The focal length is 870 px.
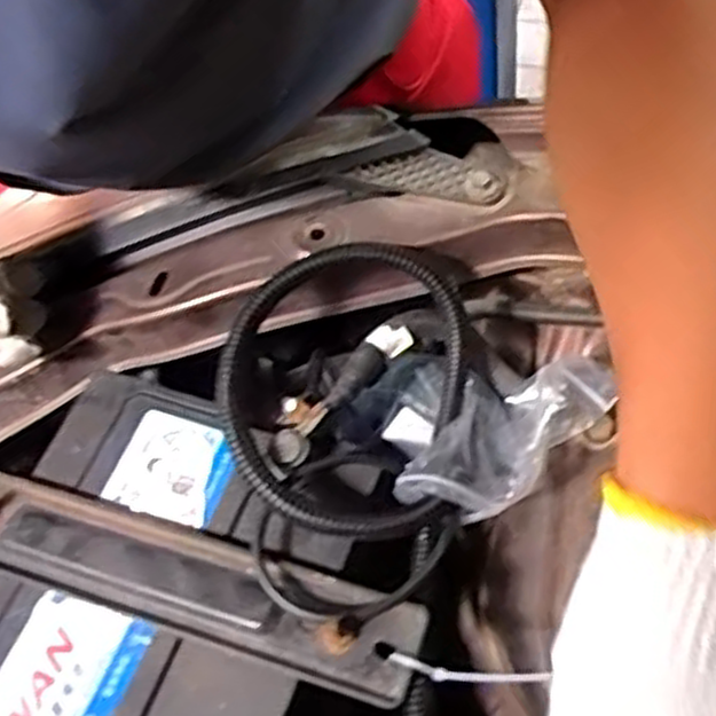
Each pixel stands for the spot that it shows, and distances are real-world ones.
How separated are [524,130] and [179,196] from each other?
197mm

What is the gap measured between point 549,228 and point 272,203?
159 mm

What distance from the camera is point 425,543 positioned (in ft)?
1.322

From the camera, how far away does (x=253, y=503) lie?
417 millimetres

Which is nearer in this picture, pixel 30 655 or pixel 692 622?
pixel 692 622

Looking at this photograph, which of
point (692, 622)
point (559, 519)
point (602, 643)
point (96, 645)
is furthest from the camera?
point (559, 519)

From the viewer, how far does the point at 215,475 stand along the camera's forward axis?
16.89 inches

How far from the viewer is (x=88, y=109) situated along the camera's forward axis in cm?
31.1

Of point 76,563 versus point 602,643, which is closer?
point 602,643

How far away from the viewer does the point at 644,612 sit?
26.1cm

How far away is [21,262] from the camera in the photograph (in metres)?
0.489

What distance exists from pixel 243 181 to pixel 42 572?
220 millimetres

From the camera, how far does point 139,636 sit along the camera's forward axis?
399 millimetres

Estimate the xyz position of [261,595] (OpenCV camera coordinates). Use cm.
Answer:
(-4.0, 10.2, 39.4)

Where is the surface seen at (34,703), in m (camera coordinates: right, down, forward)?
(-0.133, 0.143, 0.394)

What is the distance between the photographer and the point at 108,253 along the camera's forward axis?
0.510 m

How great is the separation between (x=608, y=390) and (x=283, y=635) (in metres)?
0.193

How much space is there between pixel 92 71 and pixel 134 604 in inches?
9.13

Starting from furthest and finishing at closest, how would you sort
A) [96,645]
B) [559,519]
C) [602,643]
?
[559,519]
[96,645]
[602,643]

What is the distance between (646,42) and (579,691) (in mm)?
221

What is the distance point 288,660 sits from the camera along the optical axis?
382mm

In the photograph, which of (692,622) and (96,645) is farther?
(96,645)

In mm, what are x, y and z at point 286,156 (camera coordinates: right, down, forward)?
(-39, -114, 487)
